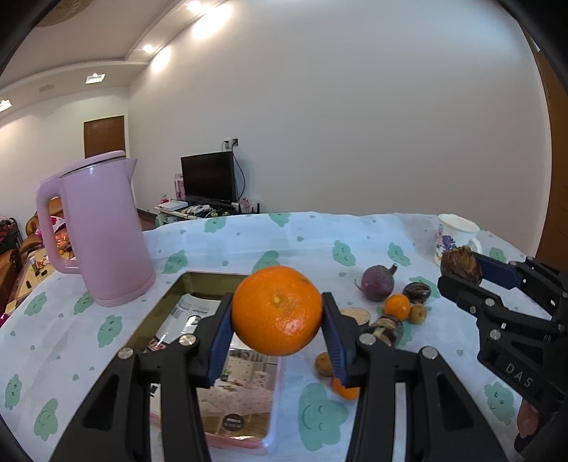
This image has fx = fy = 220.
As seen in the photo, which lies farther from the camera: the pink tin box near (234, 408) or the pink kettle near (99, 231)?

pink kettle

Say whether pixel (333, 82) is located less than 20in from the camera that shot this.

No

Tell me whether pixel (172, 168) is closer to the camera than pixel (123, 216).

No

